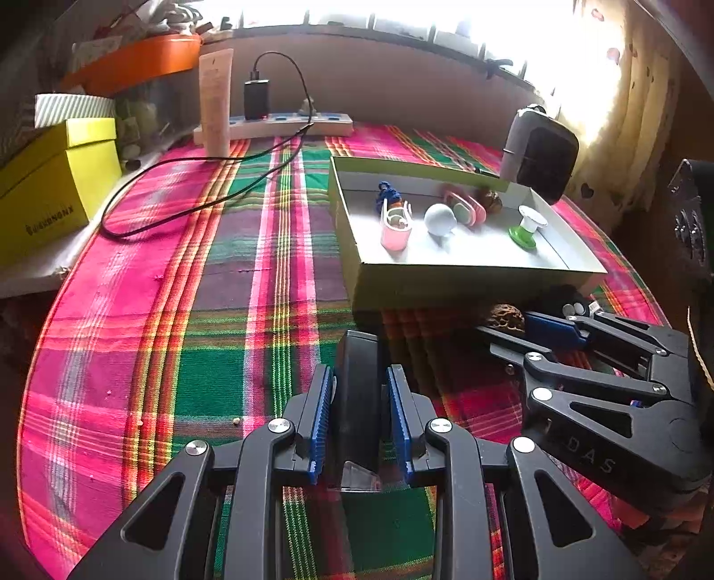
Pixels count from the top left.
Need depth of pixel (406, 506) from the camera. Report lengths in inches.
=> 4 inches
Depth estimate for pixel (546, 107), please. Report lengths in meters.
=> 0.49 meters
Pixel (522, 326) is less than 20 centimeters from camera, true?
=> yes
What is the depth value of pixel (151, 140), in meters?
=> 0.32 meters
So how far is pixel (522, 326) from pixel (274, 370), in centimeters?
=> 13 centimeters
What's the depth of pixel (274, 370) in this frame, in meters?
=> 0.13 meters
